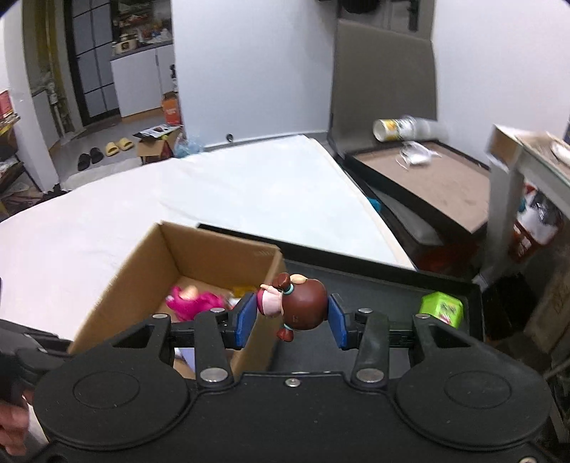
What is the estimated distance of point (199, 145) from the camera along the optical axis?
4.447 ft

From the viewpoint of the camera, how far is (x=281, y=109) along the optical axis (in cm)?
144.4

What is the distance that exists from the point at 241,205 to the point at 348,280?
229 millimetres

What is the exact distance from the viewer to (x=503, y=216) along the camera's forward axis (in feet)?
0.911

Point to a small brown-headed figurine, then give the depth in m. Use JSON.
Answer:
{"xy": [302, 301], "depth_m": 0.120}

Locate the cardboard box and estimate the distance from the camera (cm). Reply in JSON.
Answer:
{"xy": [149, 270], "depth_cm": 26.5}

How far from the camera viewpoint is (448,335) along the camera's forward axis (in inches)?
2.87

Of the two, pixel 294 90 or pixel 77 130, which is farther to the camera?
pixel 77 130

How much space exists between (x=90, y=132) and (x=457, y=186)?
312.6cm

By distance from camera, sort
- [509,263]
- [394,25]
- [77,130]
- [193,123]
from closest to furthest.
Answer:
[509,263], [394,25], [193,123], [77,130]

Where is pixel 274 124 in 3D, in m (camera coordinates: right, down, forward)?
(-0.111, -0.664, 1.496)

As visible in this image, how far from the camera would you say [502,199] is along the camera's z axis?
25.9 centimetres

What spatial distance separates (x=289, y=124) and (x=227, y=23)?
2.385ft

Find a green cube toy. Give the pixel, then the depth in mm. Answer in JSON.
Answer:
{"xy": [441, 308], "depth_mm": 244}

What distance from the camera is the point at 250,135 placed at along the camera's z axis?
1.503 metres

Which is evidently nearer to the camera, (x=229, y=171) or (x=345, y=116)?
(x=229, y=171)

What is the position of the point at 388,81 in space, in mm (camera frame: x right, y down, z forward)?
(284, -455, 656)

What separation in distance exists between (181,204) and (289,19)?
1268 millimetres

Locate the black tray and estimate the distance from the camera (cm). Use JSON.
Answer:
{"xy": [374, 285], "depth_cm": 32.3}

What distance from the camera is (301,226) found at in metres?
0.414

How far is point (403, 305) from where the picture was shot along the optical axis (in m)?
0.300
